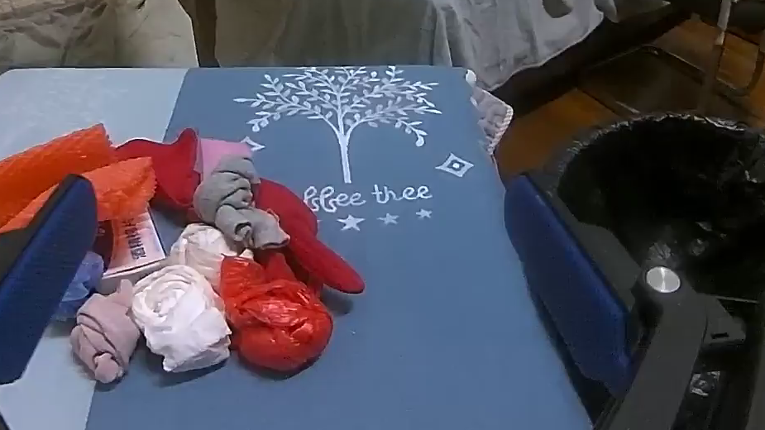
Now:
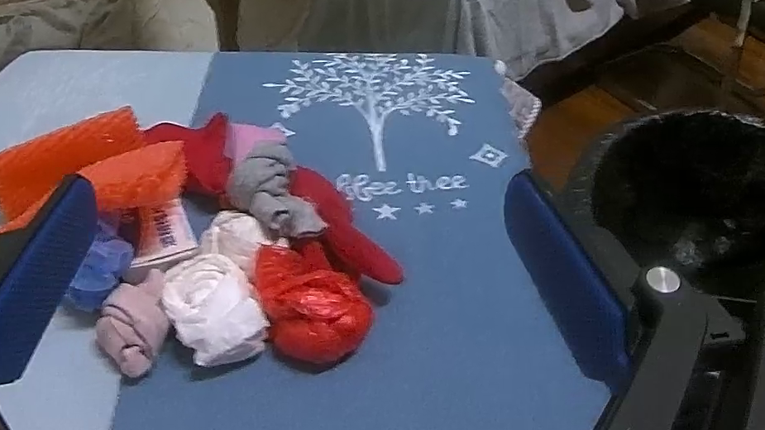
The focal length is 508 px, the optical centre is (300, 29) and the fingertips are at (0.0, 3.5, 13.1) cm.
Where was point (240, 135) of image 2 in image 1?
[208, 150]
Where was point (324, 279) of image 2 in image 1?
[284, 289]
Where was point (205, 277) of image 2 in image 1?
[172, 287]
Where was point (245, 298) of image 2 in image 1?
[209, 307]
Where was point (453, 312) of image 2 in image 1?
[415, 320]
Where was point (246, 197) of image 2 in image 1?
[210, 210]
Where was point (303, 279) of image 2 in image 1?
[264, 289]
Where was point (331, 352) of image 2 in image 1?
[292, 359]
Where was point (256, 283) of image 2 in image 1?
[220, 292]
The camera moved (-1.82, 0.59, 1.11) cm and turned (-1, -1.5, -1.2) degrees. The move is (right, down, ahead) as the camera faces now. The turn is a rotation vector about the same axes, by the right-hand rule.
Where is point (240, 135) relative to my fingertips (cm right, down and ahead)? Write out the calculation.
Same point in image 1: (208, 150)
Lens distortion: too large to triangulate
Estimated depth ≈ 38.6 cm
Right of the camera ≈ -4.7 cm
Down from the camera ≈ 8.2 cm
From the fingertips = (right, down, depth) − fingertips = (-4.7, 8.2, 38.6) − (0.0, 3.5, 13.1) = (-4.7, 4.7, 25.5) cm
If I closed now, would that point be between the fingertips? no
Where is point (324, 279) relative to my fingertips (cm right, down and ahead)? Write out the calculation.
Same point in image 1: (284, 289)
Lens distortion: too large to triangulate
Estimated depth ≈ 25.4 cm
Right of the camera ≈ 1.3 cm
Down from the camera ≈ 13.7 cm
From the fingertips = (right, down, depth) − fingertips = (1.3, 13.7, 25.4) − (0.0, 3.5, 13.1) = (1.3, 10.2, 12.3) cm
If I closed now, would that point be between the fingertips? no
